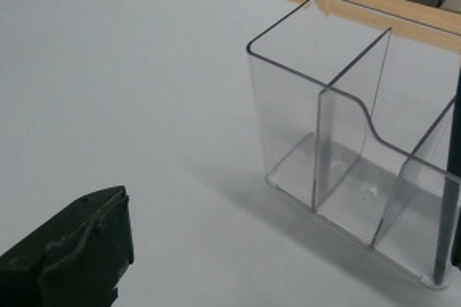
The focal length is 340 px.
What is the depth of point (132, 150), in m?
0.27
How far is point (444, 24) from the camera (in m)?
0.36
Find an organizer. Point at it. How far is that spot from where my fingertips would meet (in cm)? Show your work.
Where the fingertips would meet: pixel (286, 203), depth ≈ 11.2 cm
Organizer: pixel (356, 66), depth ≈ 15.2 cm
Ahead = object depth - fingertip depth = 15.2 - 11.2 = 4.0 cm
Right of the fingertips ≈ 3.4 cm
Down from the fingertips ≈ -5.9 cm
Distance = √(ahead² + right² + down²) = √(4.0² + 3.4² + (-5.9)²) = 7.9 cm
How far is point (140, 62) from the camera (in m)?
0.34
